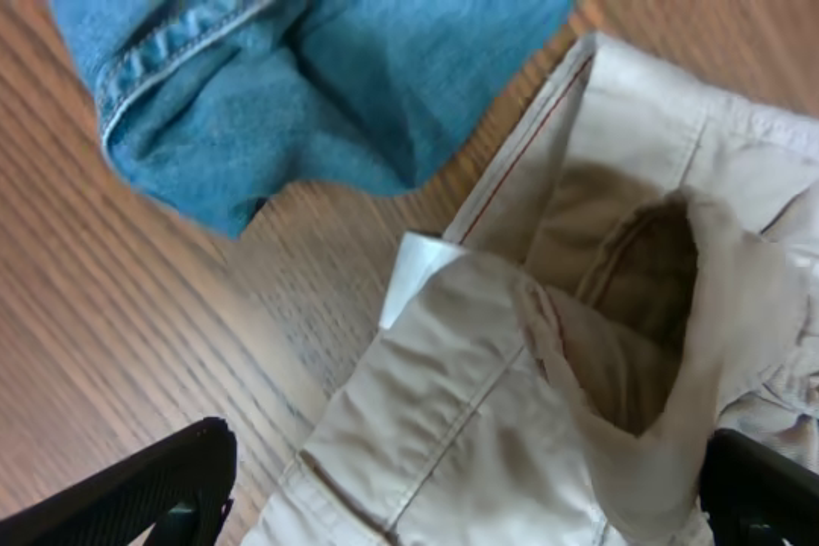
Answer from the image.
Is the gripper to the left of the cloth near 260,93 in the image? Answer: No.
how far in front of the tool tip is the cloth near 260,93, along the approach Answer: 7.3 centimeters.
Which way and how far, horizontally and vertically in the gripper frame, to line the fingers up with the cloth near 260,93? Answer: 5.8 centimeters to the left; 5.8 centimeters up.
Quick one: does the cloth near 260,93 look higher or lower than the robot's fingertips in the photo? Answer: Higher.
